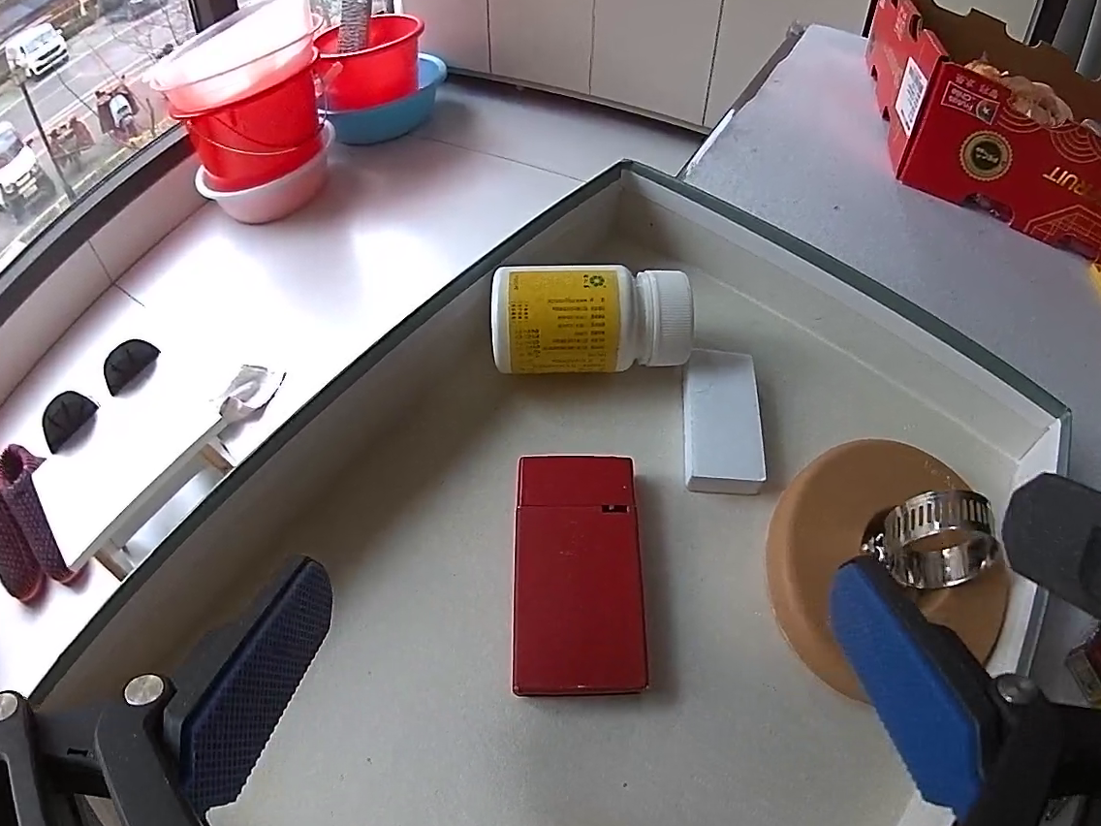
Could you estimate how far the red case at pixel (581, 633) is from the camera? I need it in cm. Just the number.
14.0

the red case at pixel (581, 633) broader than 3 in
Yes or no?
No.

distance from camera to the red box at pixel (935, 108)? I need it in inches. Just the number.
10.5

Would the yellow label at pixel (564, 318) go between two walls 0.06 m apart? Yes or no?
Yes.

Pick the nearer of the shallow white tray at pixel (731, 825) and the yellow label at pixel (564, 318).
shallow white tray

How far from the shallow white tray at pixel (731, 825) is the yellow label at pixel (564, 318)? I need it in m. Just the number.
0.152

